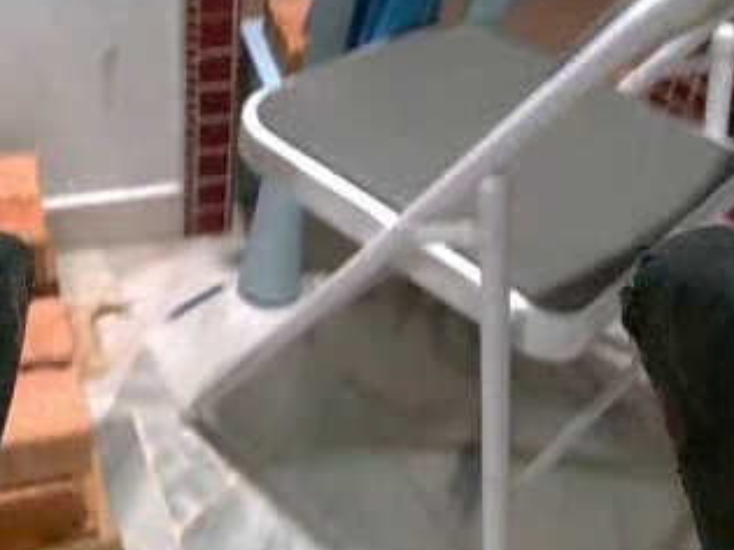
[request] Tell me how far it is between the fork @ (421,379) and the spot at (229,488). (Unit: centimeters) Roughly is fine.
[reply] I can't spot any fork.
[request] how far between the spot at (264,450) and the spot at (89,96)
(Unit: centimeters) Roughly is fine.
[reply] 49 centimeters
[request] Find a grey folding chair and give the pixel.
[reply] (492,152)
